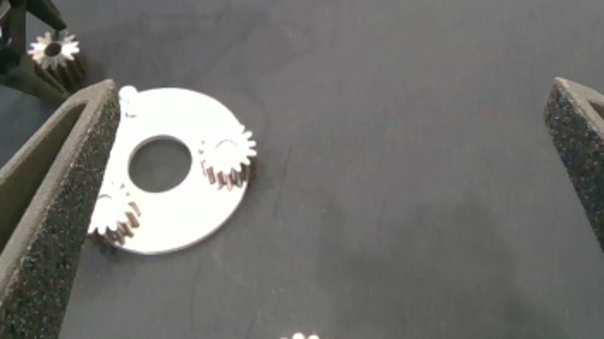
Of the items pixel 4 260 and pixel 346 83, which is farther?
pixel 346 83

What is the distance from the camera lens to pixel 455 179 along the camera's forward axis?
43.8 cm

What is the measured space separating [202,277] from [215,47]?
0.677ft

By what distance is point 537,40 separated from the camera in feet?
1.653

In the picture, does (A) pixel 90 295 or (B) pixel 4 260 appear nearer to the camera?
(B) pixel 4 260

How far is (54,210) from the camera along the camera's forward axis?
0.089 m

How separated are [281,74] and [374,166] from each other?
0.375 feet

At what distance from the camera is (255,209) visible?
42.1 centimetres

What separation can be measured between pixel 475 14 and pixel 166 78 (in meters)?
0.290

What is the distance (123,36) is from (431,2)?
0.945 ft

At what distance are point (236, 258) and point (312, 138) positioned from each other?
114 mm

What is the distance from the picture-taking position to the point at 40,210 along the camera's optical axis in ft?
0.280

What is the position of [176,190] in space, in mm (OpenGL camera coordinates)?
(-93, -15, -414)

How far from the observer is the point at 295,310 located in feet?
1.276

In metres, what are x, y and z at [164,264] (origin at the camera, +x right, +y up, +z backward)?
(-0.098, -0.067, -0.400)

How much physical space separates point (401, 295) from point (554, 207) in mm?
139

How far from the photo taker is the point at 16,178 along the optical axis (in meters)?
0.093

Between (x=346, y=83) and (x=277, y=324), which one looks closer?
(x=277, y=324)

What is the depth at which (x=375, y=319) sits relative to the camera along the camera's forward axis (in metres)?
0.388

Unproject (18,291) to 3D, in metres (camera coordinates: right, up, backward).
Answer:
(-0.039, -0.017, -0.076)

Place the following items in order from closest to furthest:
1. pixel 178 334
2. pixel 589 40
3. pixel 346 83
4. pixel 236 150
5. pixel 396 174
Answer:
1. pixel 178 334
2. pixel 236 150
3. pixel 396 174
4. pixel 346 83
5. pixel 589 40

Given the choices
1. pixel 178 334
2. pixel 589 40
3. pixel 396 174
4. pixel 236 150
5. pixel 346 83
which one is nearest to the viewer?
pixel 178 334

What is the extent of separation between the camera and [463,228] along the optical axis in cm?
42.0
